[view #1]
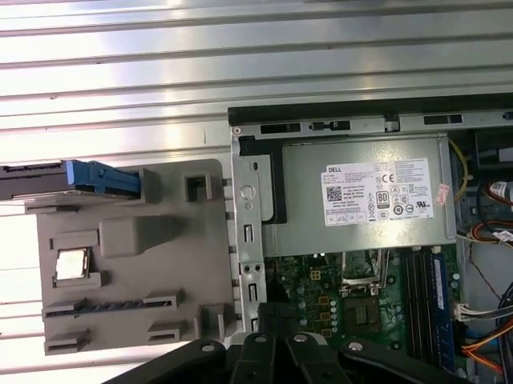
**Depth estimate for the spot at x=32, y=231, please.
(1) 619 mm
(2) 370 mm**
(2)

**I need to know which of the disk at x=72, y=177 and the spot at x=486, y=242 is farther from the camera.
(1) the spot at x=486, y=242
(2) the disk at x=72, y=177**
(1)

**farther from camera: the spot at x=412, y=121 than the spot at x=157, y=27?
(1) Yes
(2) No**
(2)

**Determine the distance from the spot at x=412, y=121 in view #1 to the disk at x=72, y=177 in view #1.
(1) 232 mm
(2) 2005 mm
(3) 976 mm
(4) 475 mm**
(1)

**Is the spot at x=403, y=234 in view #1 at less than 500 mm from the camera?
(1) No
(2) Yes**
(2)

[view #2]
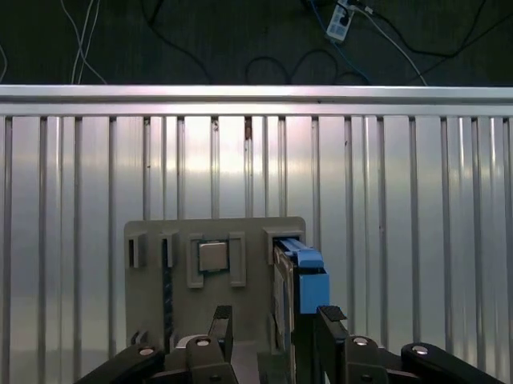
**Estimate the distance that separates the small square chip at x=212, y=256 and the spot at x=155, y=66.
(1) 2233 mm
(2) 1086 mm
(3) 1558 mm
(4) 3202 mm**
(2)

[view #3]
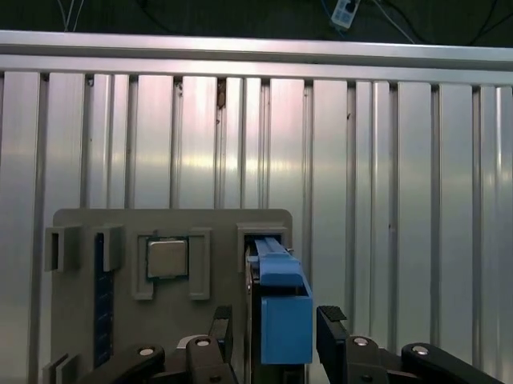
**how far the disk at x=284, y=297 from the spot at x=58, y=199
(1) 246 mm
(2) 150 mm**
(1)

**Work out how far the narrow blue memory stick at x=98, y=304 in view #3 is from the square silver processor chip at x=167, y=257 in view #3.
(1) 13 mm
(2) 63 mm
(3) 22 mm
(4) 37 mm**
(2)

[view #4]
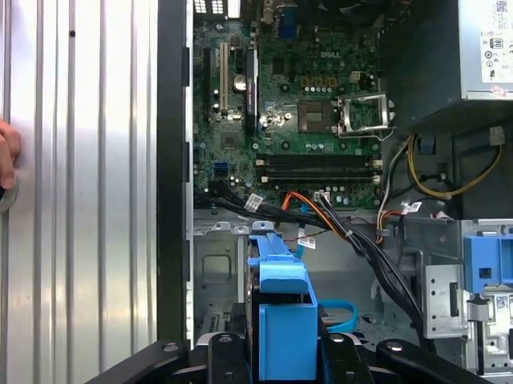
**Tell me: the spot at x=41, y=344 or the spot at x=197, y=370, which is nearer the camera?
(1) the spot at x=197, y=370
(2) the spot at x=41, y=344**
(1)

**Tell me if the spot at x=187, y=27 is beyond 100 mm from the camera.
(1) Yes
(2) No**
(1)

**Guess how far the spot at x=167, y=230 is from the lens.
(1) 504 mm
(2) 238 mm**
(2)

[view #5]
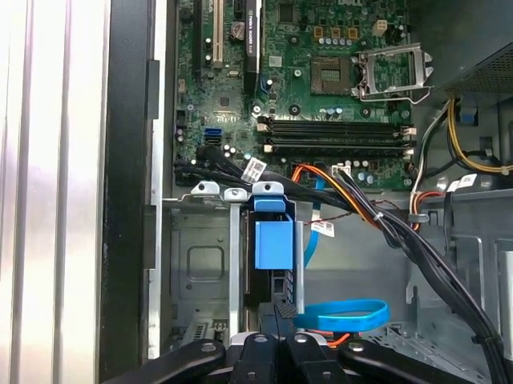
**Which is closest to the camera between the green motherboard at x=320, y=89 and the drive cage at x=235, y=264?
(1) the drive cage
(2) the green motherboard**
(1)

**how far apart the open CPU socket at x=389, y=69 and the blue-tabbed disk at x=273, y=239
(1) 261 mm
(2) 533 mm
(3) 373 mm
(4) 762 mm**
(1)

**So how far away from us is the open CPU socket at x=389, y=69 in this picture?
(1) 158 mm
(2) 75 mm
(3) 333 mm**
(3)

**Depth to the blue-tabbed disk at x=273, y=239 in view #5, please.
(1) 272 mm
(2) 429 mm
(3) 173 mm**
(3)

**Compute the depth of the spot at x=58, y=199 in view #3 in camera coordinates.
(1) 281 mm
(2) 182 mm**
(1)

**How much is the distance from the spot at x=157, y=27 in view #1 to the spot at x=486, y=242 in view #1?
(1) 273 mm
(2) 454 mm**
(2)

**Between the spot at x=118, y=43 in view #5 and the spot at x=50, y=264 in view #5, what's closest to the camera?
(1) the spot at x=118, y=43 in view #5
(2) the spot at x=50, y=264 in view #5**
(1)

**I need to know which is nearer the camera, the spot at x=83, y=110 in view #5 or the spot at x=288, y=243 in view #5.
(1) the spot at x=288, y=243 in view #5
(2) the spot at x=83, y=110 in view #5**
(1)

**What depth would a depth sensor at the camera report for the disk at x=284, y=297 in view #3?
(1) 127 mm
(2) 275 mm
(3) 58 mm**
(1)

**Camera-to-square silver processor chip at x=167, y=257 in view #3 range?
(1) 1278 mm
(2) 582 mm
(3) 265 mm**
(3)

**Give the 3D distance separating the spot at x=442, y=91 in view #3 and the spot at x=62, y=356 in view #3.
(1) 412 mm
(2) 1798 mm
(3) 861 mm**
(1)

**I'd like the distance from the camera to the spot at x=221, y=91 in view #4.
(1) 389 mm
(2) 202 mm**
(1)

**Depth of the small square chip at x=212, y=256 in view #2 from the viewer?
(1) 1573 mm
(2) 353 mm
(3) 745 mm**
(2)

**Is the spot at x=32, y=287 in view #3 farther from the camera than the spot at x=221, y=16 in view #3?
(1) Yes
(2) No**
(2)

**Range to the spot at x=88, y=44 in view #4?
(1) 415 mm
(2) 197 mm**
(1)

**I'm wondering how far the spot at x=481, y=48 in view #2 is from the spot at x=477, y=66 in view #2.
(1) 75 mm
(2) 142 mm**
(1)

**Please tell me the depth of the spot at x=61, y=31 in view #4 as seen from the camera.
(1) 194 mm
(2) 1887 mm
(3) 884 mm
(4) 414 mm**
(4)

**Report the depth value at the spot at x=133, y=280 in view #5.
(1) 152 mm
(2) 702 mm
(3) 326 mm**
(1)

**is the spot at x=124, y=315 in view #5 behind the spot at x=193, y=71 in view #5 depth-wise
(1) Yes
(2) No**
(2)

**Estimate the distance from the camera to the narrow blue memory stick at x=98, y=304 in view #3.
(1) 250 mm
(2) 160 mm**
(1)

